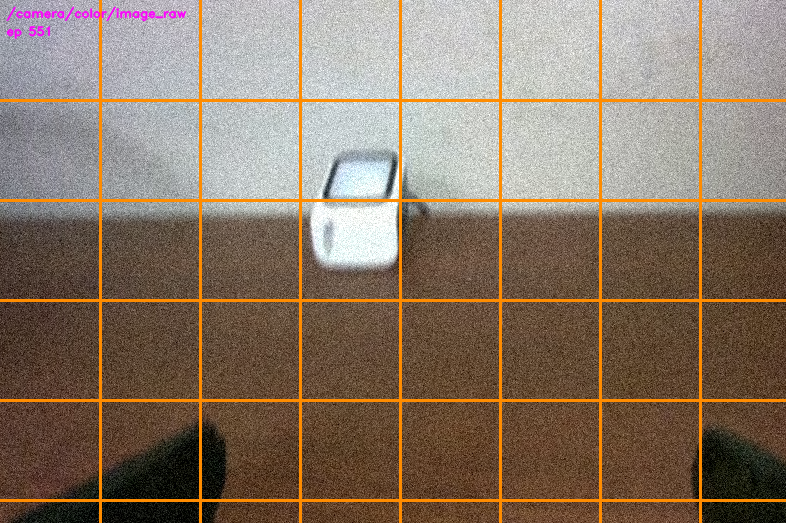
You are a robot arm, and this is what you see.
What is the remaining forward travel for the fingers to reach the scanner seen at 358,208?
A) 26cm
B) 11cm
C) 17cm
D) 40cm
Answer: D
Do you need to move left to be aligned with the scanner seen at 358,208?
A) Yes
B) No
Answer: A
